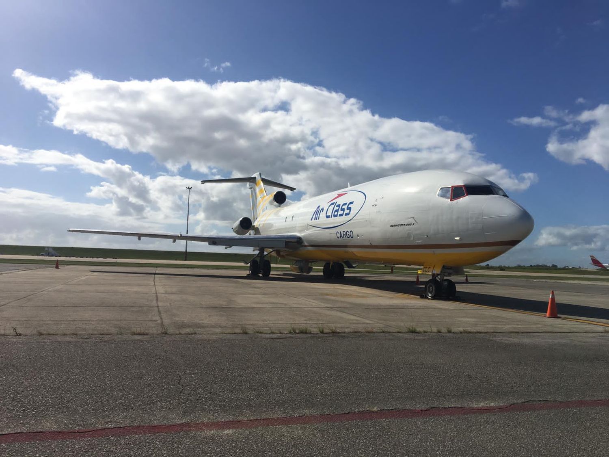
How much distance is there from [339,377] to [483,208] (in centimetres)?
918

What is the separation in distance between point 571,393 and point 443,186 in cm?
990

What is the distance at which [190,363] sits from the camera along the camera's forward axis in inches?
203

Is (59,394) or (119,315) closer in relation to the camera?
(59,394)

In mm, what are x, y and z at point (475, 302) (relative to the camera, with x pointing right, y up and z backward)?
(5582, -2403, -14164)

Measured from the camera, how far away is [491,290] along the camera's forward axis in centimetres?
1980

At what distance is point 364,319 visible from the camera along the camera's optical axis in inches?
362

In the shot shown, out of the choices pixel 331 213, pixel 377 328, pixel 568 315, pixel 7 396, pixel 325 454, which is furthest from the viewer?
pixel 331 213

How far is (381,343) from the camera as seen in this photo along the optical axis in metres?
6.73

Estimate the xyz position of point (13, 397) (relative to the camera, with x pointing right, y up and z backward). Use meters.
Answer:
(-2.57, -1.48, -3.81)

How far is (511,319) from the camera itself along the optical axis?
1013 centimetres

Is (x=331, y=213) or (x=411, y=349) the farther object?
(x=331, y=213)

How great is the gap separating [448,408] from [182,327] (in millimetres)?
4900

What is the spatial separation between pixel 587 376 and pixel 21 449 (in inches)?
227

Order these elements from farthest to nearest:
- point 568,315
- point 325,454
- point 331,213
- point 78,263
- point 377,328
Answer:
point 78,263 → point 331,213 → point 568,315 → point 377,328 → point 325,454

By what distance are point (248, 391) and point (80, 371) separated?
75.8 inches

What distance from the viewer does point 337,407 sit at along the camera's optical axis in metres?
3.88

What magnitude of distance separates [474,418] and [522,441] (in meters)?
0.48

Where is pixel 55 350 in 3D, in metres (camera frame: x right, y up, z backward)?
(-3.17, -1.56, -5.52)

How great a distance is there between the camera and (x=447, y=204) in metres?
13.3

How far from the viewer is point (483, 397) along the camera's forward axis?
4289mm

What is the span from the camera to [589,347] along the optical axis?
7.07 m

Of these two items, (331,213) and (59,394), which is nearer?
(59,394)
